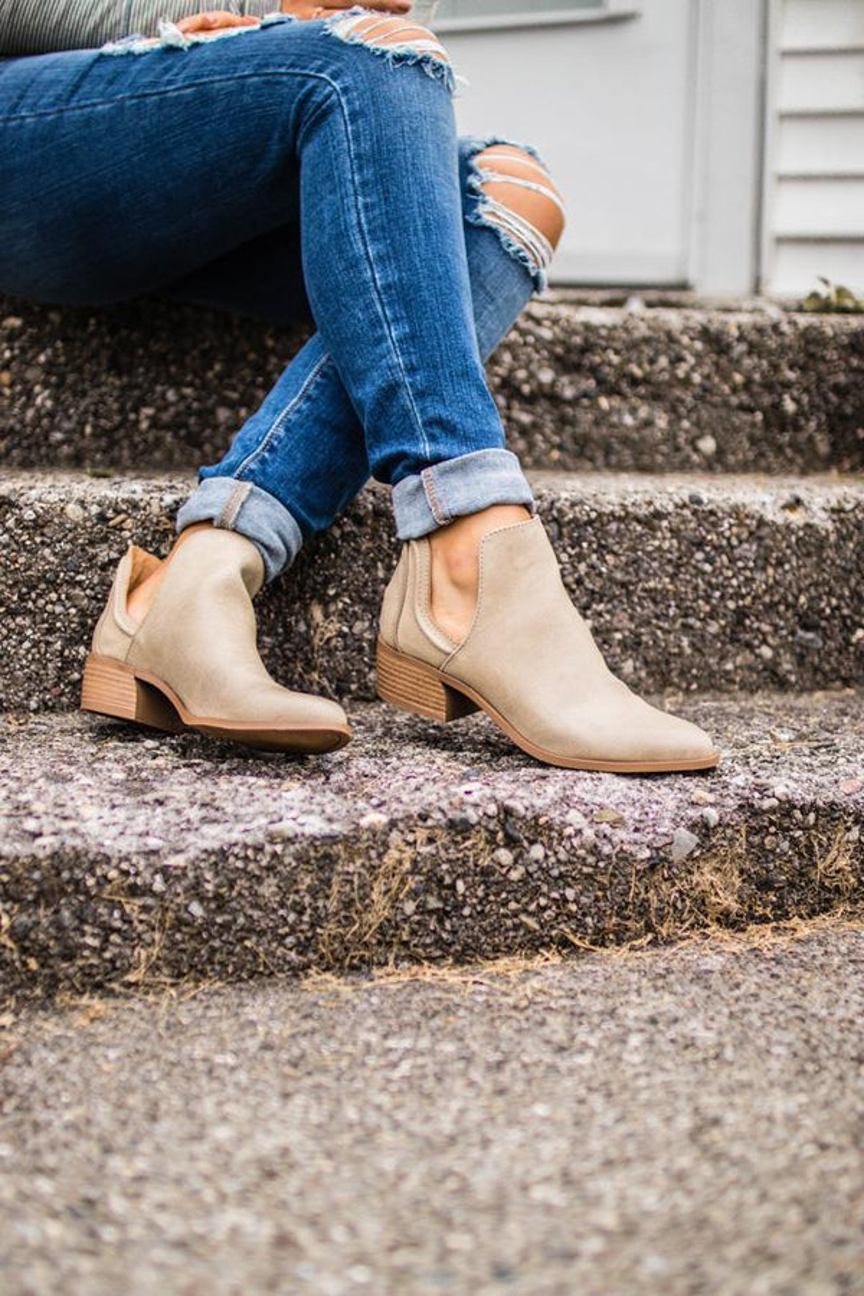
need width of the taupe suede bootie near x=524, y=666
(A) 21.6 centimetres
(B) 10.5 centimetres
(B) 10.5 centimetres

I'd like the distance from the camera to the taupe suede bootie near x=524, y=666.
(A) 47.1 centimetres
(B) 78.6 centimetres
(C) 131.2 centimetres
(C) 131.2 centimetres

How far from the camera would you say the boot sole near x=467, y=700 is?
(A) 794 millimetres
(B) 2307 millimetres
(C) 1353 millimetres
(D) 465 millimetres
(C) 1353 millimetres

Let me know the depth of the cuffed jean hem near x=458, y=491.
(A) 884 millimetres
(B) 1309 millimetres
(B) 1309 millimetres

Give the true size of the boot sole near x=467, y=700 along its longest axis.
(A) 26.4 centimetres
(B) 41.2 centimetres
(A) 26.4 centimetres

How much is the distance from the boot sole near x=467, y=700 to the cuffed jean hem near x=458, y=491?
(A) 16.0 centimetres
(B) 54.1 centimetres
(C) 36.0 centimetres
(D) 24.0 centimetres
(A) 16.0 centimetres

